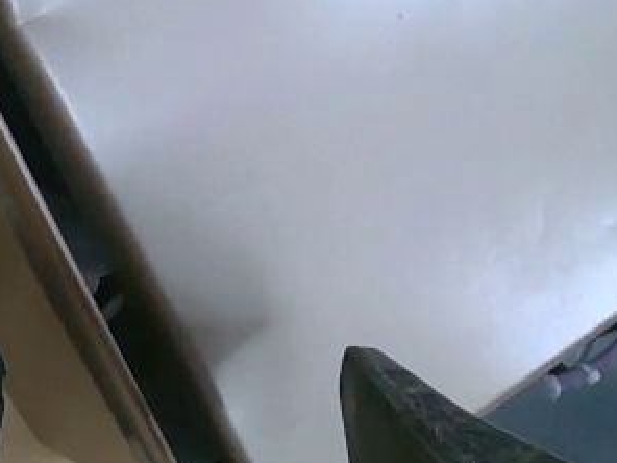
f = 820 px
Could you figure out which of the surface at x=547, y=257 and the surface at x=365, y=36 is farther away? The surface at x=547, y=257.
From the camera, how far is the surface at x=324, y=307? 0.161 m.
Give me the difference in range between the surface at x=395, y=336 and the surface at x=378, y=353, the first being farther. 0.033 m.
